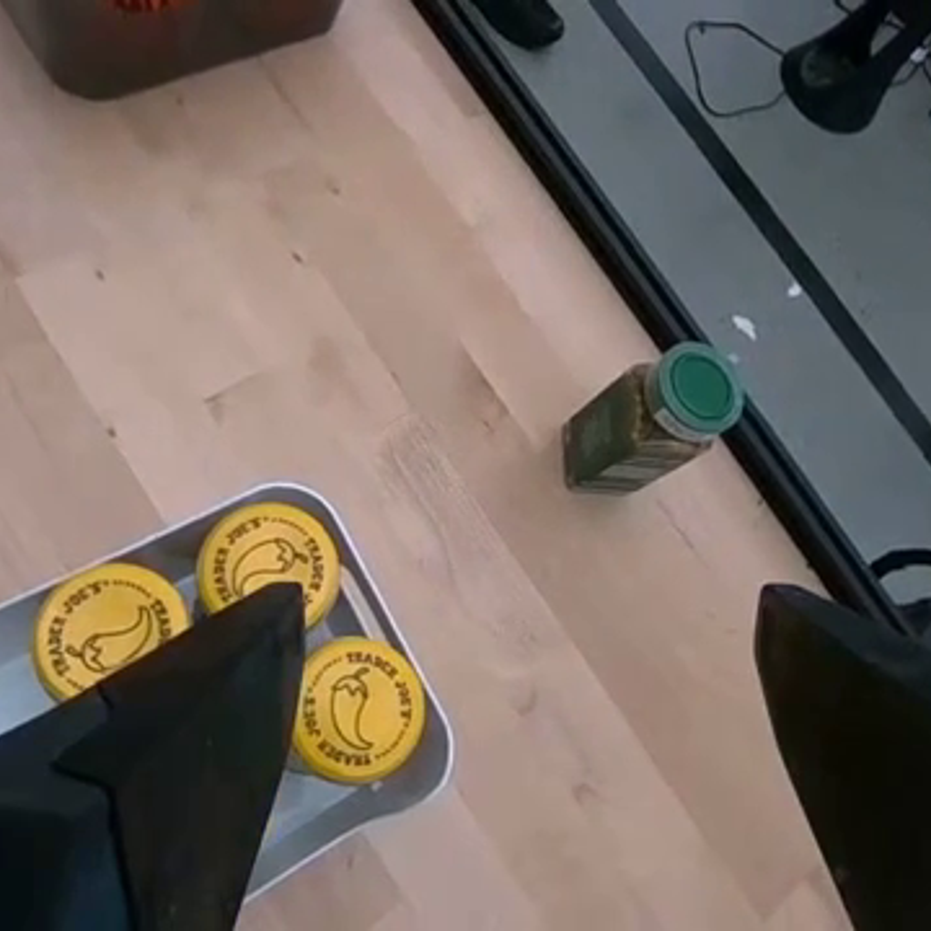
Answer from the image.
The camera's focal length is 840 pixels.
Which way should the end effector shift to line up with the green-lidded spice jar at (x=658, y=417), left or right?
right
What is the forward (approach-axis) distance from the jaw tips to the dark bin at (x=112, y=47)?
37.7 centimeters
Is the dark bin at (x=112, y=47) right of the gripper or left of it?
left
Give the depth of the green-lidded spice jar at (x=658, y=417) relative to the camera.
38.1 centimeters
